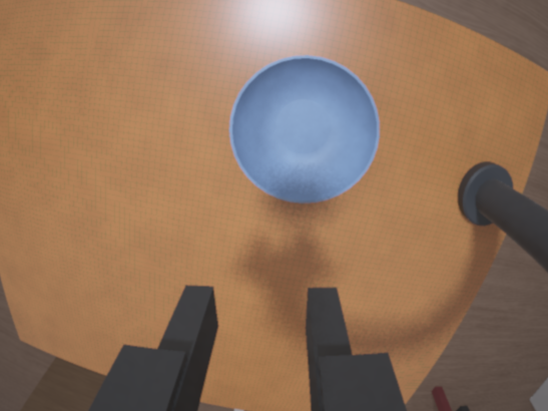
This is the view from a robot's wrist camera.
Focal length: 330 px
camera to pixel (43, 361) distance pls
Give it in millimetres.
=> Pixel (43, 361) sits about 1611 millimetres away.
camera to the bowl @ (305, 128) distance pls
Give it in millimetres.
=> The bowl @ (305, 128) sits about 377 millimetres away.
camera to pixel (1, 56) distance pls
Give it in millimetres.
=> Pixel (1, 56) sits about 343 millimetres away.
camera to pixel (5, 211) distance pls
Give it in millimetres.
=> Pixel (5, 211) sits about 437 millimetres away.
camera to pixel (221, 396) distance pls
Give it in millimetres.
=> Pixel (221, 396) sits about 565 millimetres away.
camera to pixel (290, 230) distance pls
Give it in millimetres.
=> Pixel (290, 230) sits about 428 millimetres away.
